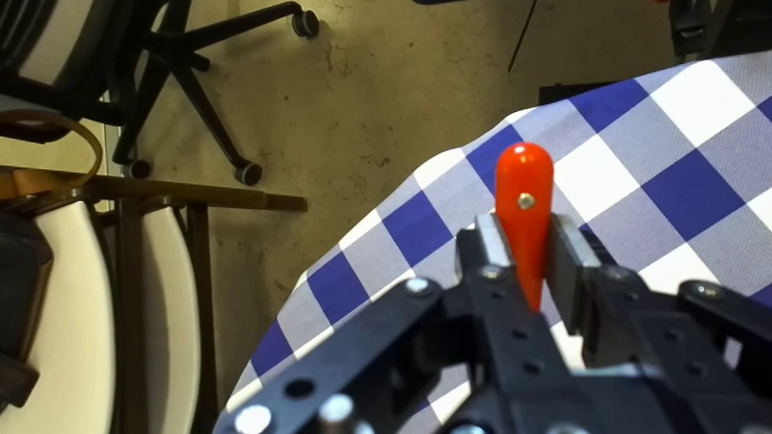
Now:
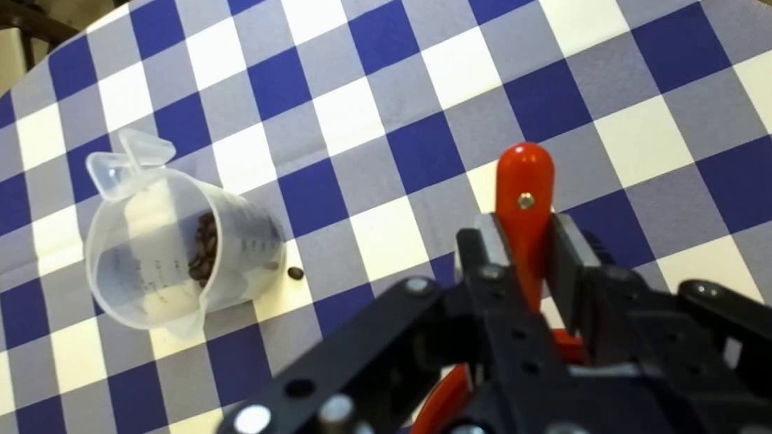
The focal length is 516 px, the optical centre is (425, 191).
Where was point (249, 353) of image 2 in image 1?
out of view
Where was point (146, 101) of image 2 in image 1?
hidden
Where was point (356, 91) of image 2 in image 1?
[674, 257]
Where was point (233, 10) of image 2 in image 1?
hidden
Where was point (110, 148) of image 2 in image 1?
hidden
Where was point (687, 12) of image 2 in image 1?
out of view
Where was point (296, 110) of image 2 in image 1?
hidden
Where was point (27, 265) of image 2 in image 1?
out of view
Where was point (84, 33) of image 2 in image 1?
[338, 248]
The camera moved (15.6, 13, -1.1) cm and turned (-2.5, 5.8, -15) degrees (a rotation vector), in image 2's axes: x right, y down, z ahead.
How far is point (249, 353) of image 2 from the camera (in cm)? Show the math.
In image 1: out of view, so can't triangulate
Estimated depth ≈ 34.2 cm
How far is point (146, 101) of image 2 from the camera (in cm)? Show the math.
In image 1: hidden, so can't triangulate
Estimated depth ≈ 39.0 cm
